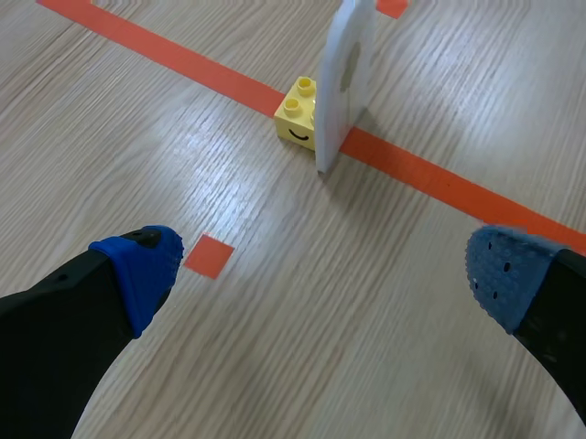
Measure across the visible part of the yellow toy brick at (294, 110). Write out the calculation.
Actual size ≈ 3.3 cm
Endpoints: (293, 142), (295, 82)
Size in the image = √((295 − 293)² + (142 − 82)²) = 60 px
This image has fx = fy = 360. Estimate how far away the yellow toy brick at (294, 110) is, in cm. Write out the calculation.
Distance from the camera = focal length × actual size ÷ size in the image = 360 × 3.3 ÷ 60 = 19.8 cm
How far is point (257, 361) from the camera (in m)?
0.170
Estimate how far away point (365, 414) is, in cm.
16.0
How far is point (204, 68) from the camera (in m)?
0.233
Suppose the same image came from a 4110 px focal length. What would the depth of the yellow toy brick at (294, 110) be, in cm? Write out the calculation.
Distance from the camera = focal length × actual size ÷ size in the image = 4110 × 3.3 ÷ 60 = 226.1 cm
